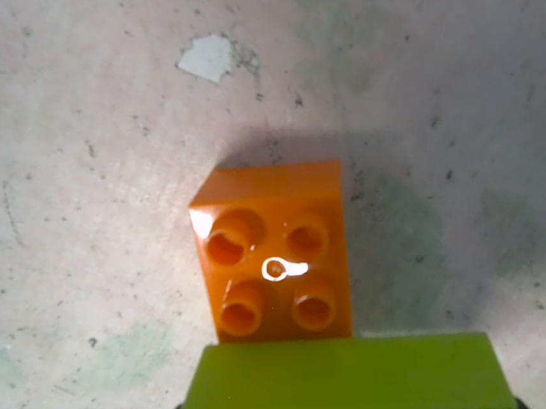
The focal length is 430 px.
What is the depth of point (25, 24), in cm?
9.6
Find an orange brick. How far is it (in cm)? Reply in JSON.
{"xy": [265, 213], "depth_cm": 8.8}
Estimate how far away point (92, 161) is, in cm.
10.7
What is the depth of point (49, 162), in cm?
10.7
